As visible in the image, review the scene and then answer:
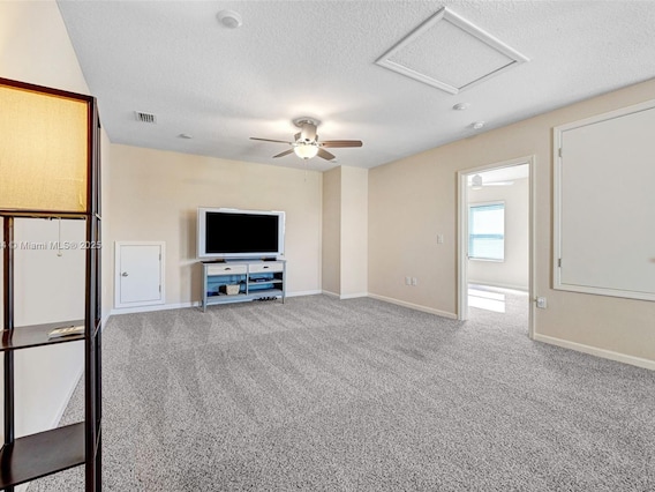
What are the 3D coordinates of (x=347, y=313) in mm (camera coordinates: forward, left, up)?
(4505, -299, -1019)

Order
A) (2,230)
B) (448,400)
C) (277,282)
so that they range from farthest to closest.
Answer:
(277,282)
(448,400)
(2,230)

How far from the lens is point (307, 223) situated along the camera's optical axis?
5.99 m

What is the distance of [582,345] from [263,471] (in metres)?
3.32

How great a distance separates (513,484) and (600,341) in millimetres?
2406

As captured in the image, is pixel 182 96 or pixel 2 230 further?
pixel 182 96

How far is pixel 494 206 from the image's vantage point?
709cm

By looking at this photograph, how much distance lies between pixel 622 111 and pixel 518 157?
36.0 inches

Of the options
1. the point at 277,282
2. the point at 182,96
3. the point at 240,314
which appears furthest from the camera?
the point at 277,282

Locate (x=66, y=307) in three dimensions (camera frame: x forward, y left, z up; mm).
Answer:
(1975, 1758, -415)

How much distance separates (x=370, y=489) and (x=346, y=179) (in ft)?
16.2

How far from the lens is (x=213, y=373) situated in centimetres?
245

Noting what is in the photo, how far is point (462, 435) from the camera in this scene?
1712 mm

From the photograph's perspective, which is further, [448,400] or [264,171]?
[264,171]

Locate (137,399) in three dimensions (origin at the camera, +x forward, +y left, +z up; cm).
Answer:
(205, 132, -106)

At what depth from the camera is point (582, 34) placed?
207 cm

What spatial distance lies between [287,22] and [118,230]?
3.88 metres

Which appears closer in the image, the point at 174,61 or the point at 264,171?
the point at 174,61

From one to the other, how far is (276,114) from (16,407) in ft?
9.99

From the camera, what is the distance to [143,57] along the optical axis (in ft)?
7.46

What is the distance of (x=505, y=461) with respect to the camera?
4.99 feet

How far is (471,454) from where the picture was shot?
5.14 feet

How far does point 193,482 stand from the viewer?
53.6 inches
